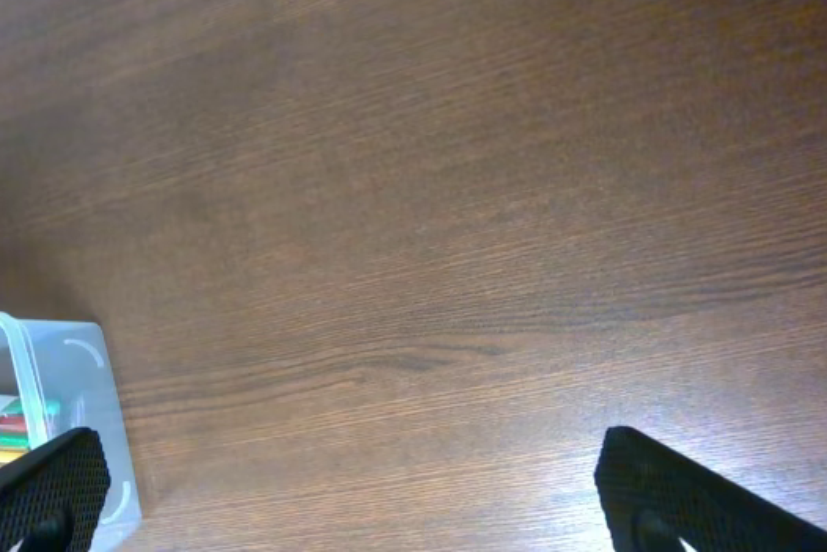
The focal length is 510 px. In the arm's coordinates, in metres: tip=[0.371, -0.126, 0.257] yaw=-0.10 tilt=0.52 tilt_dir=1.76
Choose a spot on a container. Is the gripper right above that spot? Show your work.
Container: pixel (36, 360)
Going straight down, the gripper lands at: (409, 344)
Gap right in the picture ≈ -0.226 m
Gap up in the picture ≈ -0.009 m
Picture right, in the arm's axes = (cos(yaw), sin(yaw)) = (cos(-0.10), sin(-0.10)) = (0.995, -0.100)
Picture up, in the arm's axes = (-sin(yaw), cos(yaw)) = (0.100, 0.995)
Move = gap right × picture right + gap up × picture up = -0.226 × (0.995, -0.100) + (-0.009) × (0.100, 0.995) = (-0.226, 0.014) m
Goal = tip + move = (0.371, -0.126) + (-0.226, 0.014) = (0.145, -0.112) m
Distance to move = √((-0.226)² + 0.014²) = 0.226 m
Lined up (within 0.02 m)? 0.226 ≥ 0.02, so no
